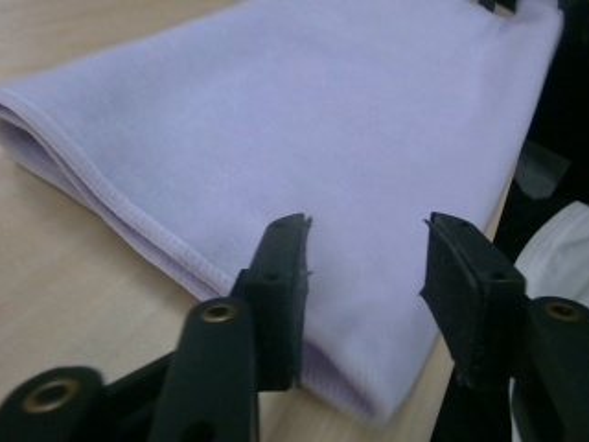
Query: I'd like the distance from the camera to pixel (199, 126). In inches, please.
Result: 7.6 in
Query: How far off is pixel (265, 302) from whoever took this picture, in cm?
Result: 7.4 cm
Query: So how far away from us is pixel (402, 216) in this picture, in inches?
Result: 7.3 in
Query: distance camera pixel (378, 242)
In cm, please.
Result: 17.4 cm
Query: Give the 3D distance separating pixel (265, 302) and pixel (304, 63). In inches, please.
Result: 8.2 in
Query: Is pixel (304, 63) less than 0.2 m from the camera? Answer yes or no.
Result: No
